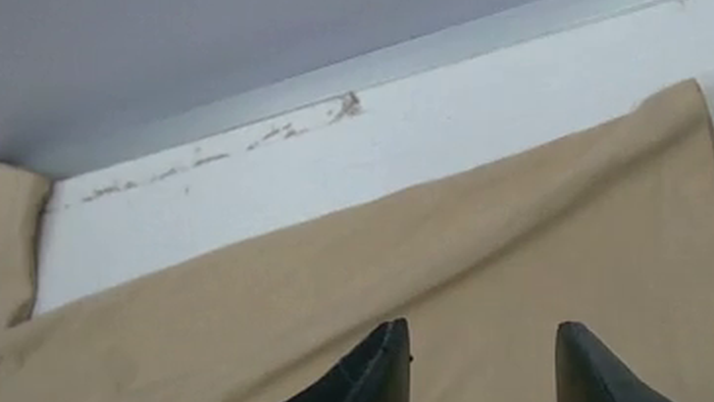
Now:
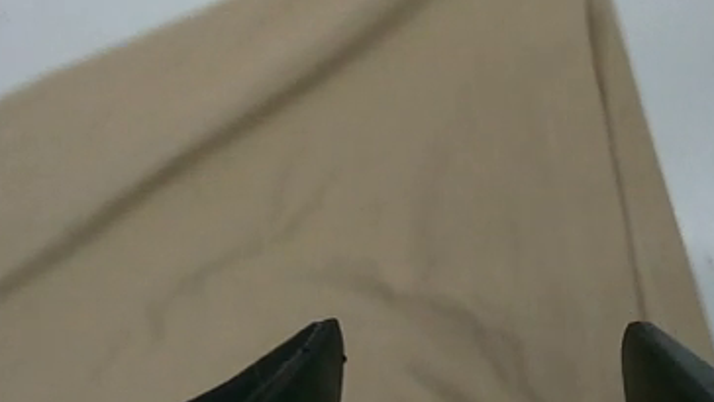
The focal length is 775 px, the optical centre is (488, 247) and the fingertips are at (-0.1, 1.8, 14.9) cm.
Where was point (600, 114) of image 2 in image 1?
out of view
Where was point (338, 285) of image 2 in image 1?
out of view
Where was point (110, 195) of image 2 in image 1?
[270, 362]
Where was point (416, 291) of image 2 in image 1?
out of view
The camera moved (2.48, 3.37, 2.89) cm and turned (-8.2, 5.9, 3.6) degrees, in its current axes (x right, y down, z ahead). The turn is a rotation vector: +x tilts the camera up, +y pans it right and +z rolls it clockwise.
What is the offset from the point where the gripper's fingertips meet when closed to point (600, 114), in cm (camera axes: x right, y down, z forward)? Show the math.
In image 1: out of view, so can't triangulate
Estimated depth ≈ 29.3 cm
Right of the camera = (x - centre x) · depth / focal length = (600 - 488) · 29.3 / 775 = 4.2 cm
Down from the camera = (y - centre y) · depth / focal length = (114 - 247) · 29.3 / 775 = -5.0 cm
From the fingertips = (right, down, depth) - fingertips = (4.2, -5.0, 29.3) - (-0.1, 1.8, 14.9) = (4.3, -6.8, 14.4) cm
Between the fingers? no
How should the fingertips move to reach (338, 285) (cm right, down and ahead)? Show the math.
In image 1: out of view, so can't triangulate
Estimated depth ≈ 31.4 cm
Right of the camera = (x - centre x) · depth / focal length = (338 - 488) · 31.4 / 775 = -6.1 cm
Down from the camera = (y - centre y) · depth / focal length = (285 - 247) · 31.4 / 775 = 1.5 cm
From the fingertips = (right, down, depth) - fingertips = (-6.1, 1.5, 31.4) - (-0.1, 1.8, 14.9) = (-6.0, -0.3, 16.5) cm
Between the fingers? no
